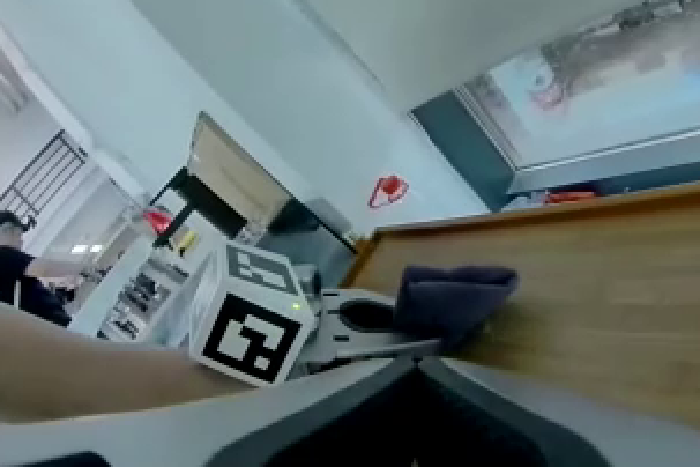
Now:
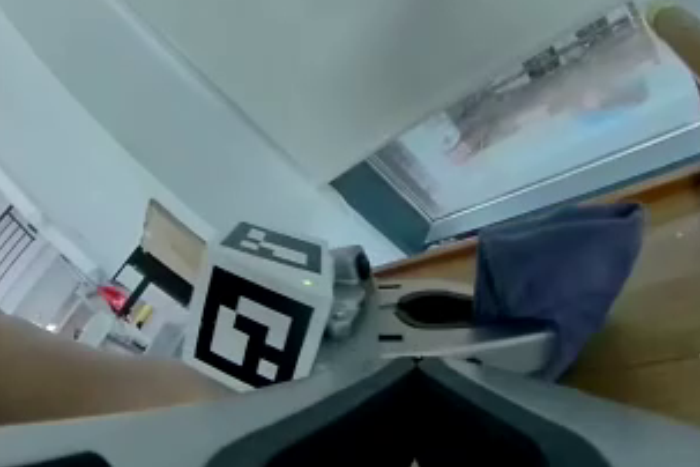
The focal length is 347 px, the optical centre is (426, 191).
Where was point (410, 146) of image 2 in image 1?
[498, 82]
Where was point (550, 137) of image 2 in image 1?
[667, 90]
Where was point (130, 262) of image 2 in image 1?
[172, 186]
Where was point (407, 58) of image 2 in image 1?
out of view
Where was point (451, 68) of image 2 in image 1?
out of view
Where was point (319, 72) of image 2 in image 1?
out of view
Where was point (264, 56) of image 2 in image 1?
out of view
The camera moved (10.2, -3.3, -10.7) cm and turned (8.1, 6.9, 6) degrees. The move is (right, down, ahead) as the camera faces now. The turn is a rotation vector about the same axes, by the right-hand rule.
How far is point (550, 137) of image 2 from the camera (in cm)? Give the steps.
In image 1: (667, 90)
Lens distortion: too large to triangulate
Estimated depth ≈ 82.4 cm
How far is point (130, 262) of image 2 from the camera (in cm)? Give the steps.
In image 1: (172, 186)
Lens distortion: too large to triangulate
Estimated depth ≈ 63.9 cm
